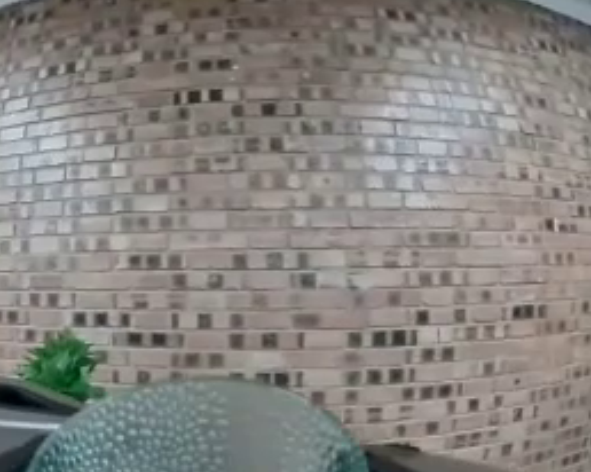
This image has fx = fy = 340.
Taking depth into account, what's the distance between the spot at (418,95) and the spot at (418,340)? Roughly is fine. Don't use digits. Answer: Eight hundred eleven millimetres.
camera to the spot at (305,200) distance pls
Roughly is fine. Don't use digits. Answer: One thousand seventy-seven millimetres.
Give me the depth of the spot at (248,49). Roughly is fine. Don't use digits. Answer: One thousand one hundred twenty-two millimetres.
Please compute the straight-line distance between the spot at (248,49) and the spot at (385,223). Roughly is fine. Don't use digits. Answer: Seven hundred thirty millimetres.
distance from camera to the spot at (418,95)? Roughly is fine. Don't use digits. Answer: One thousand two hundred millimetres.
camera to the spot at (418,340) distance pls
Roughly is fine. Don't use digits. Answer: One thousand eighty-two millimetres.
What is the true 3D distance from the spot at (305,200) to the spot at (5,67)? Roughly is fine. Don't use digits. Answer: One thousand two hundred forty-six millimetres.
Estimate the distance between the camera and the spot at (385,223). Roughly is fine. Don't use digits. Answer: One thousand one hundred eleven millimetres.
